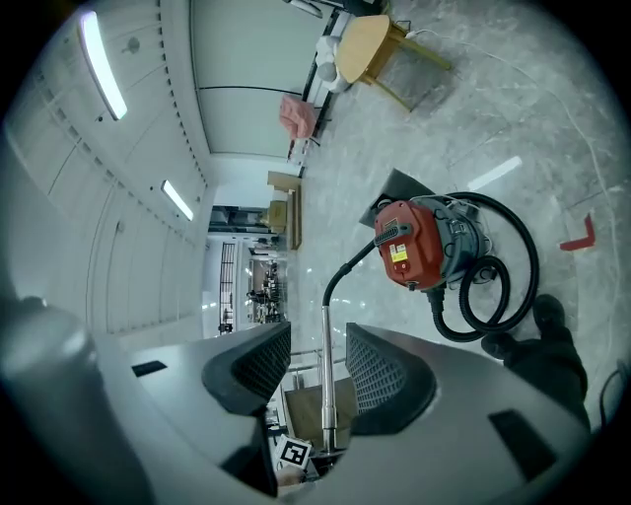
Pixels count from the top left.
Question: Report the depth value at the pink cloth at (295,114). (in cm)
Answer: Maybe 200.4 centimetres.

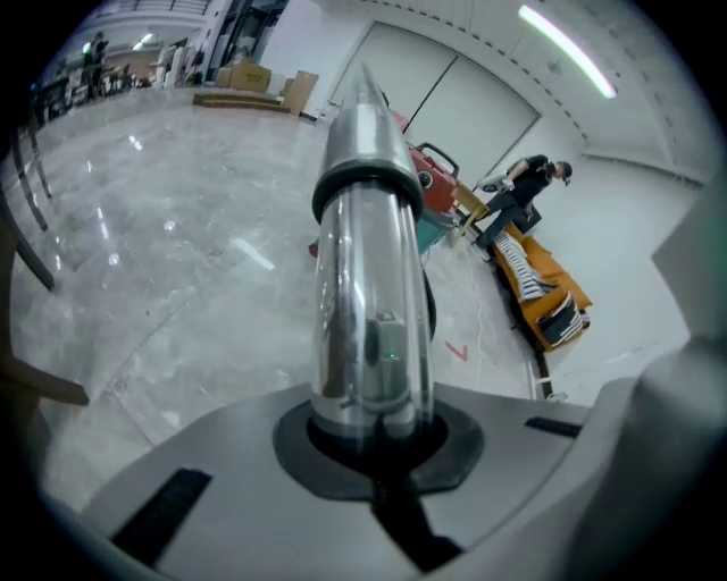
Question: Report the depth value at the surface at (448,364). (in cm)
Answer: Maybe 59.4 centimetres.

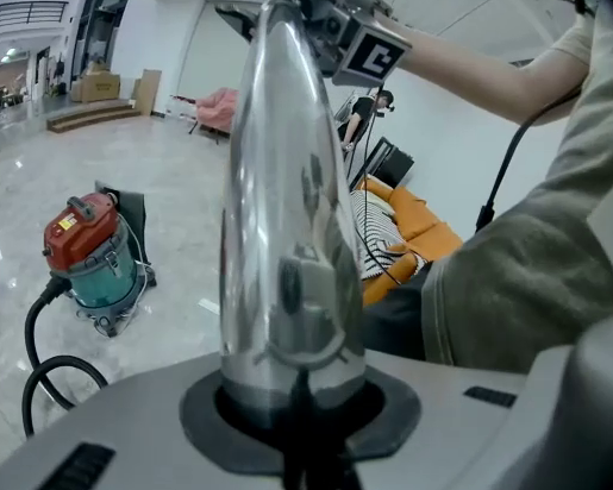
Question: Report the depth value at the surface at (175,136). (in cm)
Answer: Maybe 207.7 centimetres.

